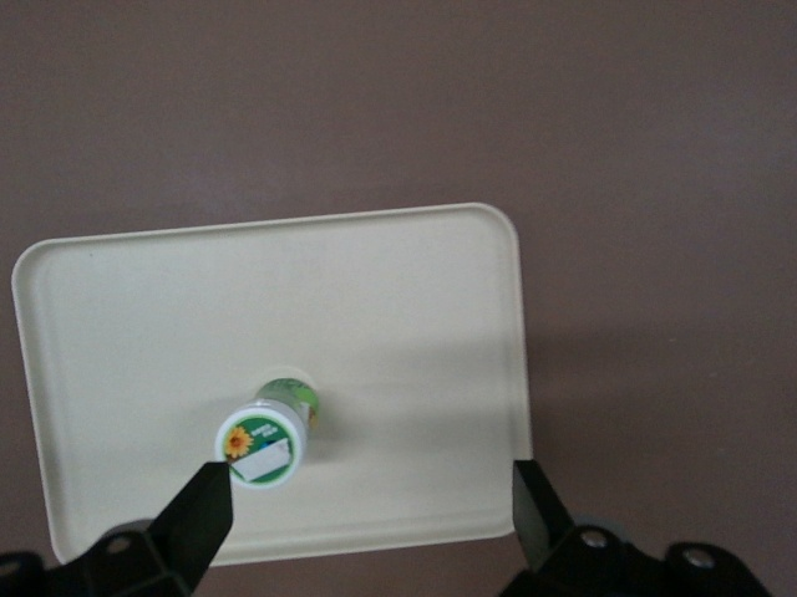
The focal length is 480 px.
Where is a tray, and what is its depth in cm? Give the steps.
Location: (411, 299)
Opposite edges: (32, 412), (525, 368)
Size in the image = sqrt((525 - 32)^2 + (412 - 368)^2) = 495 px
Actual size: about 38.9 cm
Depth = focal length * actual size / size in the image = 480 * 38.9 / 495 = 37.7 cm
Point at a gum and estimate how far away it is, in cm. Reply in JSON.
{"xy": [265, 440], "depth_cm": 29.9}
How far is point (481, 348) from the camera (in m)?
0.38
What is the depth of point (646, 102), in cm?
37.6
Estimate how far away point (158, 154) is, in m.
0.37
